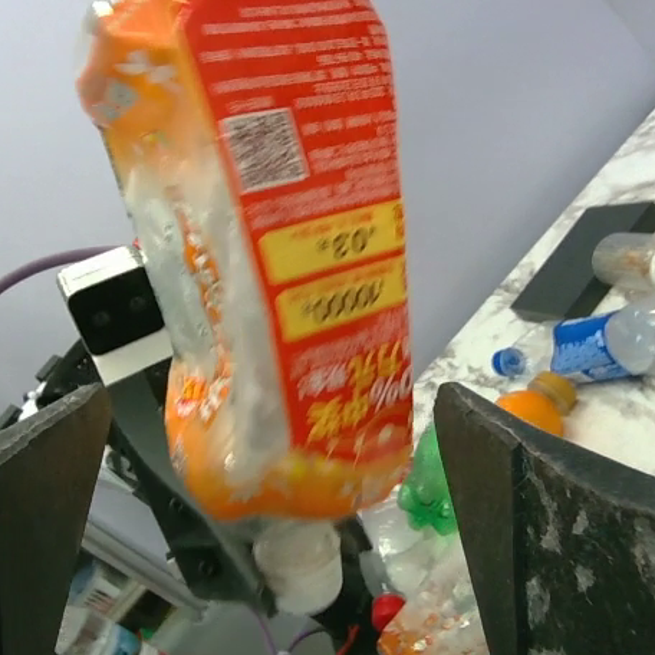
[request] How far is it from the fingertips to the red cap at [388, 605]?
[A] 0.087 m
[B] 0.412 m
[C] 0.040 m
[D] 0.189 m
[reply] [B] 0.412 m
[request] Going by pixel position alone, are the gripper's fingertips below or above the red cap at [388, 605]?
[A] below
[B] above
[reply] [B] above
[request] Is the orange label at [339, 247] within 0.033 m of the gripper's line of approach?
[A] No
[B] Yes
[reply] [A] No
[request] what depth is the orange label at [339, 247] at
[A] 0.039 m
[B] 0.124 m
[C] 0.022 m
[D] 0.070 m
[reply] [B] 0.124 m
